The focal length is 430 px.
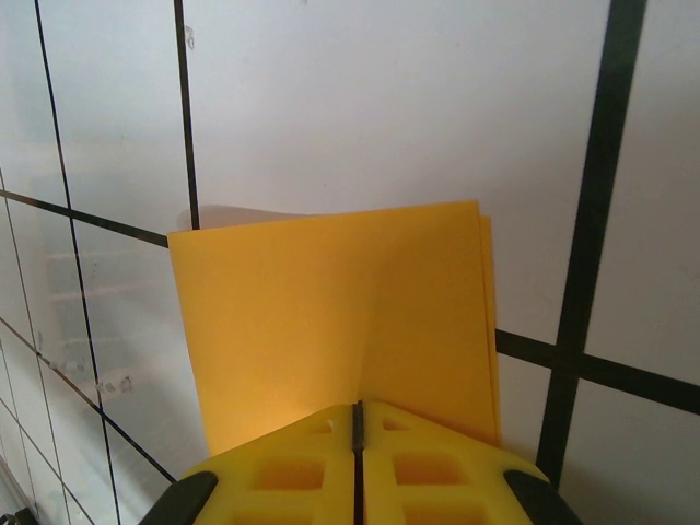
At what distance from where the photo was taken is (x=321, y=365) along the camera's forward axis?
97mm

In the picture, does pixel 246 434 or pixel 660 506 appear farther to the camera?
pixel 246 434

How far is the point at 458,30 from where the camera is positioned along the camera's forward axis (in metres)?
0.07

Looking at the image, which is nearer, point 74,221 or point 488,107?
point 488,107

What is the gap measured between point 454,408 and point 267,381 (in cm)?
5.1

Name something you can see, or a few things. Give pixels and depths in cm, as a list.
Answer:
- doubled paper [328, 317]: 9.2 cm

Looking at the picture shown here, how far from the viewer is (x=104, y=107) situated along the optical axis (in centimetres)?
14.5

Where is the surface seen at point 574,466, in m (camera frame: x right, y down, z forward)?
(0.035, 0.031, 0.067)

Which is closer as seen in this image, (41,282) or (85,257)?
(85,257)

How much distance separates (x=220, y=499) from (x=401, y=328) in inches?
1.64

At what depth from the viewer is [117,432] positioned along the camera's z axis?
204mm

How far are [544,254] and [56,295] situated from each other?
0.792 ft

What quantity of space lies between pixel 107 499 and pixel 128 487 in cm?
4.3

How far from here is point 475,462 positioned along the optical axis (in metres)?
0.07

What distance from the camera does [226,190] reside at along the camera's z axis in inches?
4.34

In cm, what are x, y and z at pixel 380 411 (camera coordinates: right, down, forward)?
(0.6, 2.8, 8.3)

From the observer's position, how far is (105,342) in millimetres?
189

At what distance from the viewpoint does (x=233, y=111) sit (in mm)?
102
